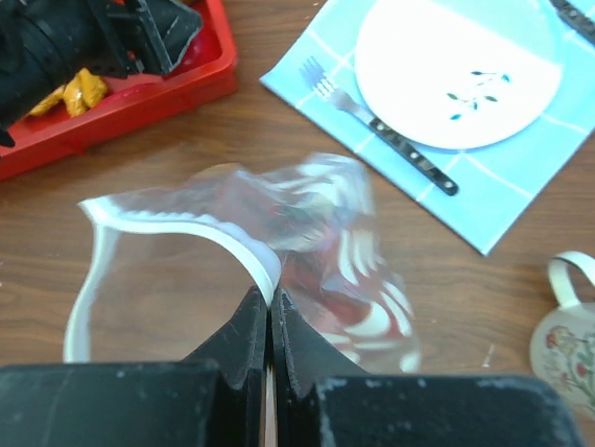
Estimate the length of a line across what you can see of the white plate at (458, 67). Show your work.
Physical size: about 20.7 cm
Opposite edges: (356, 68), (562, 68)
Size in pixels = 562 - 356 = 206 px
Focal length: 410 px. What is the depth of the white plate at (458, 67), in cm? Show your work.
Distance from the camera = focal length * physical size / size in pixels = 410 * 20.7 / 206 = 41.2 cm
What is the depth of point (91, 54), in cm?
32.6
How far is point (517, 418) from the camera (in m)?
0.031
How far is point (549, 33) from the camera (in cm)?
41.9
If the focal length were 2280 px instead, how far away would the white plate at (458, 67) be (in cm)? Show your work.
Distance from the camera = focal length * physical size / size in pixels = 2280 * 20.7 / 206 = 229.1 cm
